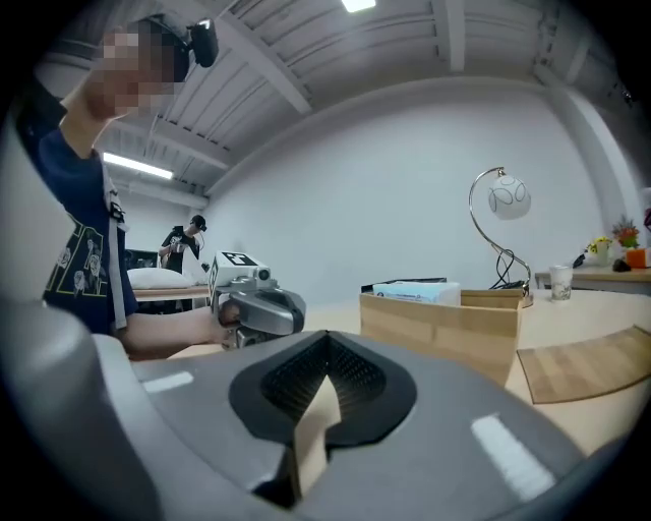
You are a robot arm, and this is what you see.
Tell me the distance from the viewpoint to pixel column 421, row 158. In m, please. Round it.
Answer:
~0.95m
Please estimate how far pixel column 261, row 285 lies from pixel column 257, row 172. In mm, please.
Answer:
~2252mm
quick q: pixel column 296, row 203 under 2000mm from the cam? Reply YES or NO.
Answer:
YES
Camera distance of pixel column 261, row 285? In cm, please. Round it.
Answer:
~25cm
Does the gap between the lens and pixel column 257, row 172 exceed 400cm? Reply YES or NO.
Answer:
NO
